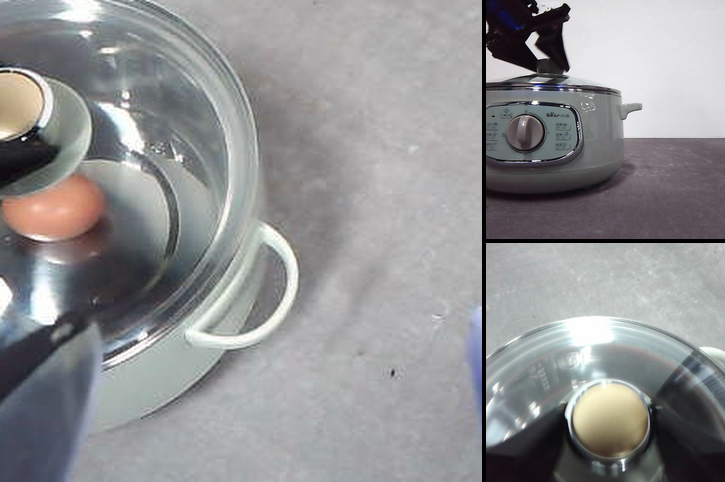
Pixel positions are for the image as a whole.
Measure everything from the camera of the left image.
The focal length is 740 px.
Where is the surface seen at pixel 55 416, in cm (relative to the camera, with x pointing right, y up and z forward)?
(-2.6, -2.5, 11.1)

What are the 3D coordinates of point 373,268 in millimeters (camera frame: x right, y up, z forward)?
(92, -20, 515)

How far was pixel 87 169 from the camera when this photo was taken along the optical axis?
0.497 meters

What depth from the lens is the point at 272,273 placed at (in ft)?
1.692

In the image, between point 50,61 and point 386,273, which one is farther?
point 386,273

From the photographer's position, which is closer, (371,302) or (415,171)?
(371,302)

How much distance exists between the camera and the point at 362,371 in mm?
490

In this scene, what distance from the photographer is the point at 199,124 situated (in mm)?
441

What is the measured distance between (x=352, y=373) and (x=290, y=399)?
4.3 centimetres

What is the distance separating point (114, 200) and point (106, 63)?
9.5 centimetres

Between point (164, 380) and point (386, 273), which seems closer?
point (164, 380)

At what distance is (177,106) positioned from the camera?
0.449m

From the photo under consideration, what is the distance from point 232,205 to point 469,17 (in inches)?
12.48

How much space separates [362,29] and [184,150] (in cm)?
21.3

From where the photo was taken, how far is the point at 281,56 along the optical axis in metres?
0.580

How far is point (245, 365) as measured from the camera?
0.495 metres

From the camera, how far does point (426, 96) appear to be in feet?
1.847
